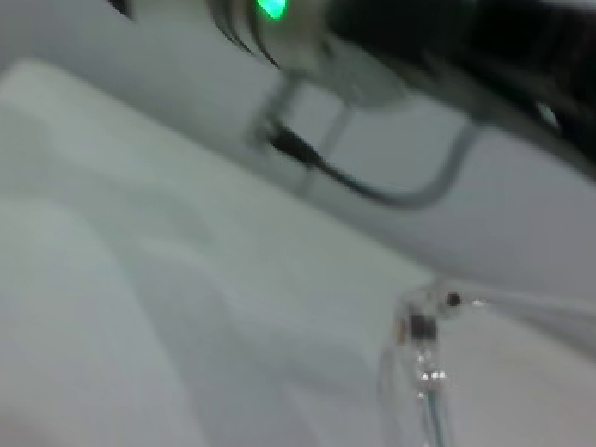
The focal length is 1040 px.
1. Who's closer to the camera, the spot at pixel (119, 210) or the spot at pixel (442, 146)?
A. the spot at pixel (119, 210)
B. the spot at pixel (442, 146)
A
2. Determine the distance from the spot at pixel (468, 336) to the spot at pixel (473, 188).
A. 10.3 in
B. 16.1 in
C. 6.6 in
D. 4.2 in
D
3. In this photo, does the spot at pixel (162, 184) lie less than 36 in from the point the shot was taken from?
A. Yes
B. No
A
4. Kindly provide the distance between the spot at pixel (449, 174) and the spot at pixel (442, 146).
0.9 in
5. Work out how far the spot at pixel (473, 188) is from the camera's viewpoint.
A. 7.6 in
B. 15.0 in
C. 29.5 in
C
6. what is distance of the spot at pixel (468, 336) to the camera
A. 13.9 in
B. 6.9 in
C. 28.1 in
C
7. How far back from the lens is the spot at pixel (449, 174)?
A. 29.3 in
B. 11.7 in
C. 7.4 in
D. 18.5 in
A
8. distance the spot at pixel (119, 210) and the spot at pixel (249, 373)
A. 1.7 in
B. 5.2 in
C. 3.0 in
B
